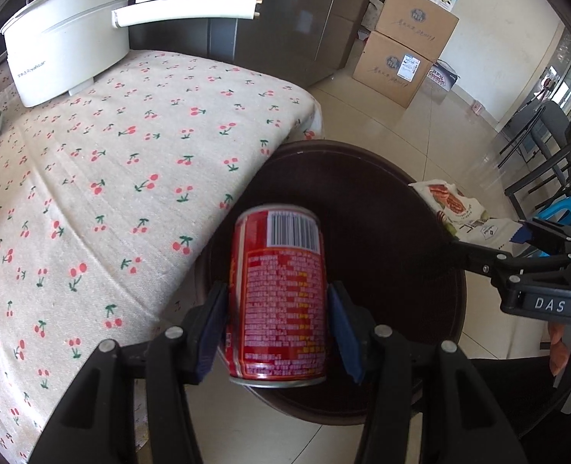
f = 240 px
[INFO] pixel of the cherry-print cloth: column 115, row 159
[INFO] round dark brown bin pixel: column 364, row 201
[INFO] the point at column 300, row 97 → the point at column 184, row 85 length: 12.9 centimetres.
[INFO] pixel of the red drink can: column 278, row 294
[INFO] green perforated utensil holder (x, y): Green perforated utensil holder not found.
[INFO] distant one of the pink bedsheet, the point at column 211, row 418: Not found.
